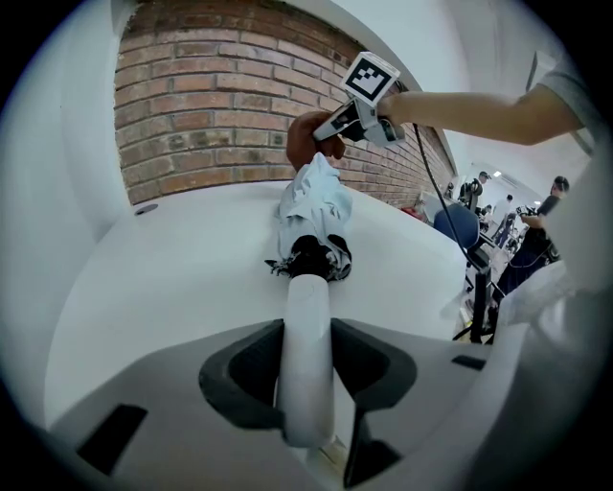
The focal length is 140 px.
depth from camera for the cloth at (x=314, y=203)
15.3 cm

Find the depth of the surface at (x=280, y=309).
12.7 cm

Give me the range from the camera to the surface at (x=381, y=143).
22.8 cm

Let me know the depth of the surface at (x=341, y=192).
18.9 cm

